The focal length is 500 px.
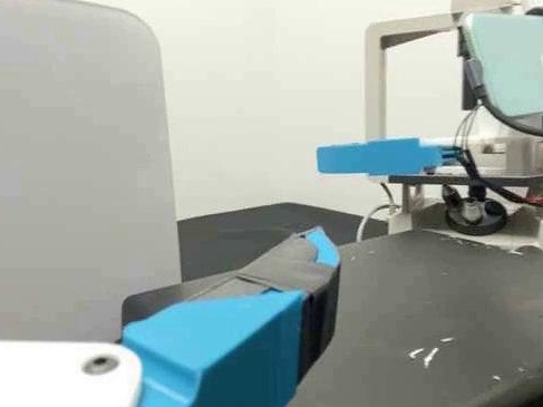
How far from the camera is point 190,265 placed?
3.370 ft

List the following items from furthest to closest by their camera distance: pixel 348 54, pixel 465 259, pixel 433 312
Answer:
pixel 348 54, pixel 465 259, pixel 433 312

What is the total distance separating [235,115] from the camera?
144.7 centimetres

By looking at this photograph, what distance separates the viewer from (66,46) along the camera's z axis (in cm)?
37.9

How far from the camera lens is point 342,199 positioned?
1409 mm

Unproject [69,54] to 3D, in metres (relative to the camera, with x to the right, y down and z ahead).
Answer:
(-0.157, -0.116, 0.380)

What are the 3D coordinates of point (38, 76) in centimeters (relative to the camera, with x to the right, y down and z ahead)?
(-17.5, -9.6, 36.8)

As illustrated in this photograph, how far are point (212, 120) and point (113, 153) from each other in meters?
1.015

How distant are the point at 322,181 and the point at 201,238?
42.2 cm

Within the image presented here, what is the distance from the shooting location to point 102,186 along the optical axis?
40.6 centimetres

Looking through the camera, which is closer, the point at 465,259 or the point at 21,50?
the point at 21,50

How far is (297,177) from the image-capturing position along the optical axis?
1.512m

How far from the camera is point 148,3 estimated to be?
1261 millimetres

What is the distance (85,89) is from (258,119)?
1118 millimetres

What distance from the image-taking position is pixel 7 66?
0.355 m

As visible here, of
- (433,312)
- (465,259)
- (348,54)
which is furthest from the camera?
(348,54)

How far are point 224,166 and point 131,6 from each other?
0.493 metres

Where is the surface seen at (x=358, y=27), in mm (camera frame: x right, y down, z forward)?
(222, -452, 1282)

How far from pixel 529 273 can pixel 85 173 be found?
0.357 m

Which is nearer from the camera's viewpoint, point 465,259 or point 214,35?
point 465,259

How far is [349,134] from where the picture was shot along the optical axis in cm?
135.8

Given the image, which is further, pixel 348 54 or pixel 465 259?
pixel 348 54

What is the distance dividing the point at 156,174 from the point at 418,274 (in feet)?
0.776
